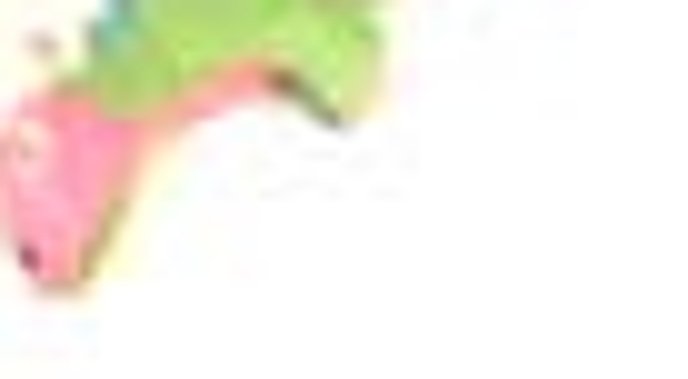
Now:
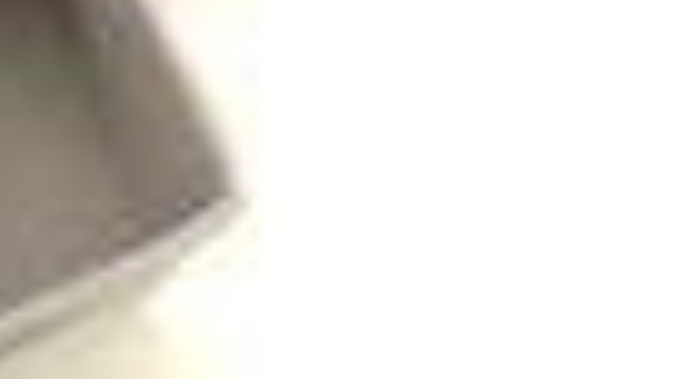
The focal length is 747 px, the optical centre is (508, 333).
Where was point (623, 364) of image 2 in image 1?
out of view
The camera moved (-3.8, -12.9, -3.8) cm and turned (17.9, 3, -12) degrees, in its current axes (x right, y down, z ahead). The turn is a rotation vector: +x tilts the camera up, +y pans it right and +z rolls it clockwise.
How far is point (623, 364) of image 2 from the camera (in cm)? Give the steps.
In image 1: out of view, so can't triangulate
Depth by eye ≈ 48.2 cm
